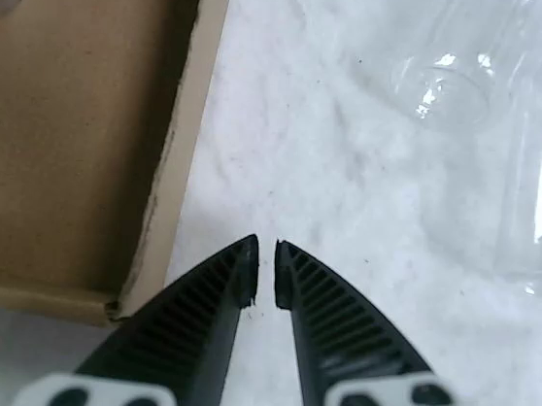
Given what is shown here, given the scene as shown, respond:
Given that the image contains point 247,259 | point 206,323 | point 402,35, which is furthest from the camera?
point 402,35

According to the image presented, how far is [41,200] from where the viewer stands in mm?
160

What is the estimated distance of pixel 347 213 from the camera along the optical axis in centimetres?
16.5

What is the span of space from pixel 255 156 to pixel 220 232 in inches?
1.27

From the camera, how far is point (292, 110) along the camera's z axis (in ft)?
0.572

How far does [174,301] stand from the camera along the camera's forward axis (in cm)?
10.7

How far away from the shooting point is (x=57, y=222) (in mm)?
159

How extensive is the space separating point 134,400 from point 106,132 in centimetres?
11.7

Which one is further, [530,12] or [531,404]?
[530,12]

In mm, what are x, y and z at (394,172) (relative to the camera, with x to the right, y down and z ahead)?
(48, -12, 170)

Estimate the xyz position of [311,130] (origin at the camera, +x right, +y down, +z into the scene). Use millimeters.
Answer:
(16, -29, 172)

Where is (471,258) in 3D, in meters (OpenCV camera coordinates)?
(0.075, 0.021, 0.162)

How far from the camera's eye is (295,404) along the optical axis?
149mm

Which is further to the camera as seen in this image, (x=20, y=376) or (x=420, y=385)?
(x=20, y=376)

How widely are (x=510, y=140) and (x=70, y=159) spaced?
0.562 feet

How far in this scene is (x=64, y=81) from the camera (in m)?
0.172

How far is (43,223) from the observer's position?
0.158m

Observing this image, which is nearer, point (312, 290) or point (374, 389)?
point (374, 389)

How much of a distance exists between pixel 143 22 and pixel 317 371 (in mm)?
154

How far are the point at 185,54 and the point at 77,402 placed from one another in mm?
139

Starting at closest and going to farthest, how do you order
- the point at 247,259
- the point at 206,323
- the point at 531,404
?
the point at 206,323
the point at 247,259
the point at 531,404

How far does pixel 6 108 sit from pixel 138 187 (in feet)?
0.192

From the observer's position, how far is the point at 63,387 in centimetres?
7.7
